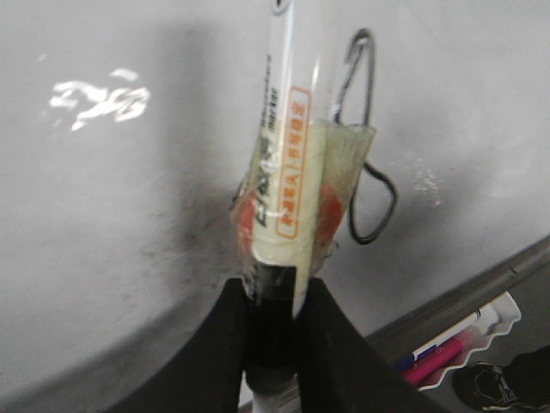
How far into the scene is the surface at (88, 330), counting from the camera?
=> approximately 120 mm
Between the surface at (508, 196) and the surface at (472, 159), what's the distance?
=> approximately 54 mm
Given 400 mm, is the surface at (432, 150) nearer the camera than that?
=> yes
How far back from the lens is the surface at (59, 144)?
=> approximately 106 mm
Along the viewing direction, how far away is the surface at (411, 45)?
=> approximately 176 mm
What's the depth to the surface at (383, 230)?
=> approximately 191 mm
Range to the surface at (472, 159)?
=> approximately 223 mm
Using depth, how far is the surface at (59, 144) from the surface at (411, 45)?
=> approximately 139 mm
